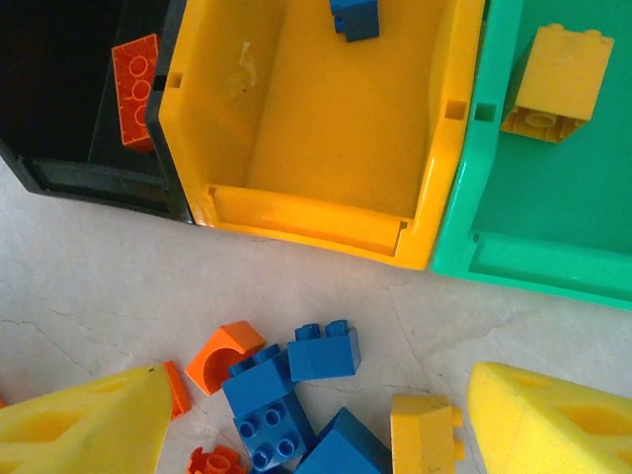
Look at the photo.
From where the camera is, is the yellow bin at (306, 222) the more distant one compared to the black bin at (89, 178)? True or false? False.
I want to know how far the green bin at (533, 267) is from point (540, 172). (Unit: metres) 0.066
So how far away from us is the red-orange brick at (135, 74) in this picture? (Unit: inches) 9.3
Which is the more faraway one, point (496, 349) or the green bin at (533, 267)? point (496, 349)
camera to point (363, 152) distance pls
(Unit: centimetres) 21.9
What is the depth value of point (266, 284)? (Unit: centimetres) 23.1
